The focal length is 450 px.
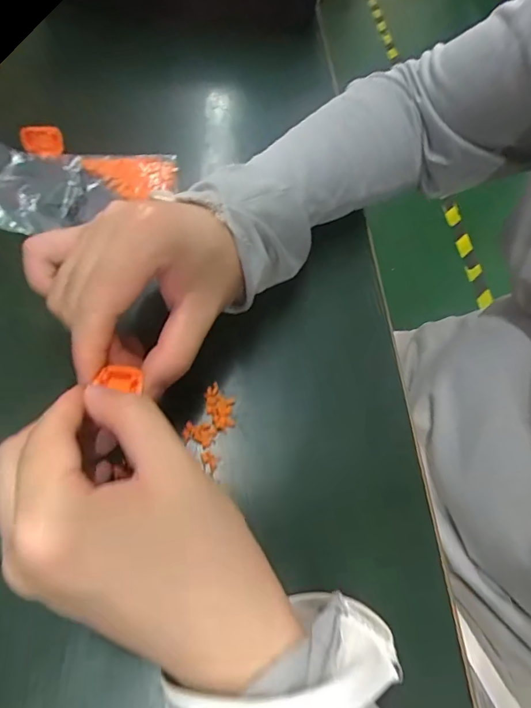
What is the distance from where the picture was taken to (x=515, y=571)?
0.312m

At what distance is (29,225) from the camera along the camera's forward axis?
31.6cm

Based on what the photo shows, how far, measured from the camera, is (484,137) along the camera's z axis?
1.096 feet

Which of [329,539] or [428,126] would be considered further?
[329,539]

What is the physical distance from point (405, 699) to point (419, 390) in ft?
0.790

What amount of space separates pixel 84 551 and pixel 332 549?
0.984 feet

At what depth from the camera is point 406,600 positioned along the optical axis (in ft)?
1.222

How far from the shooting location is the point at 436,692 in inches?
13.02

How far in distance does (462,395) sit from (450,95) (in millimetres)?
226

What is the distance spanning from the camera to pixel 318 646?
0.517 feet

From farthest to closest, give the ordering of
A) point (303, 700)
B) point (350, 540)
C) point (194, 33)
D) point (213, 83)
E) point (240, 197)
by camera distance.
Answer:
point (213, 83) → point (194, 33) → point (350, 540) → point (240, 197) → point (303, 700)

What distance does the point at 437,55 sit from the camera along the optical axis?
1.133 ft

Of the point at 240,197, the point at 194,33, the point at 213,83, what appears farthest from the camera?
the point at 213,83

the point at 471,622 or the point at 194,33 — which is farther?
the point at 194,33

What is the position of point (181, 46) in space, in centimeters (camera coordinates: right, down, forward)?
(-10.4, -37.9, 55.3)

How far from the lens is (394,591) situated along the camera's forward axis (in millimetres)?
377

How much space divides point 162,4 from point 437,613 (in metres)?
0.644

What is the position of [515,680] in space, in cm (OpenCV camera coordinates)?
(19.0, 24.7, 34.0)

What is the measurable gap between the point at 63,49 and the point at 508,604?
695 millimetres

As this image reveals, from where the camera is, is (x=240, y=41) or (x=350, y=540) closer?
(x=350, y=540)

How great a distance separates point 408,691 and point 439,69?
0.470 m

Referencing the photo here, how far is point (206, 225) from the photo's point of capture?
0.235 metres

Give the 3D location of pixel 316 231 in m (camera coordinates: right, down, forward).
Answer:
(0.040, -0.096, 0.351)
